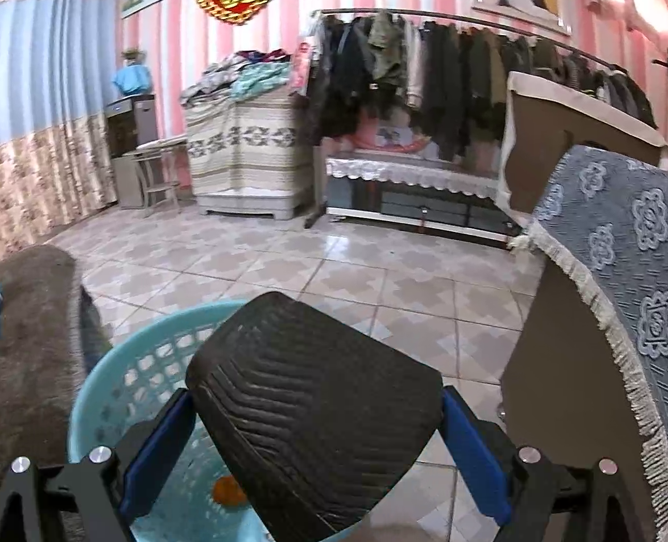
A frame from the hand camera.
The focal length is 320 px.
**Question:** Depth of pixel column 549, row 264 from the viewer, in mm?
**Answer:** 556 millimeters

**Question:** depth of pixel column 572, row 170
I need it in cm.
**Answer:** 44.8 centimeters

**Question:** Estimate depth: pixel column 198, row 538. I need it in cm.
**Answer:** 23.6 centimeters

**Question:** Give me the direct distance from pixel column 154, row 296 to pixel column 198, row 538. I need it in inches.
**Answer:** 46.4 inches

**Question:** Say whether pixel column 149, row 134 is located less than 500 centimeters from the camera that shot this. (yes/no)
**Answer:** Yes

